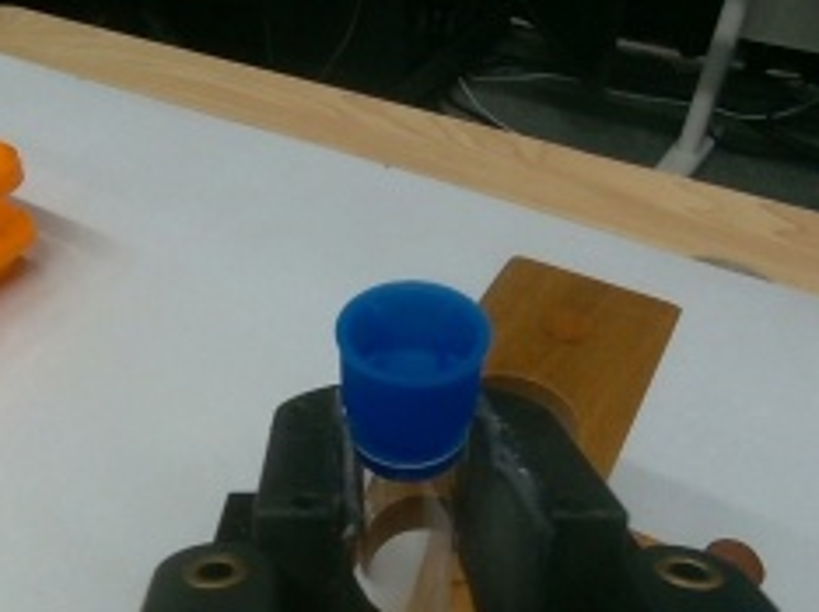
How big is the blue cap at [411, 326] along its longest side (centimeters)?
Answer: 2.0 cm
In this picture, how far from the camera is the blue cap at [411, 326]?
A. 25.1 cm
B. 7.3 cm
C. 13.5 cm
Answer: B
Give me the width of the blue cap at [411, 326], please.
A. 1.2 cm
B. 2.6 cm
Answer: A
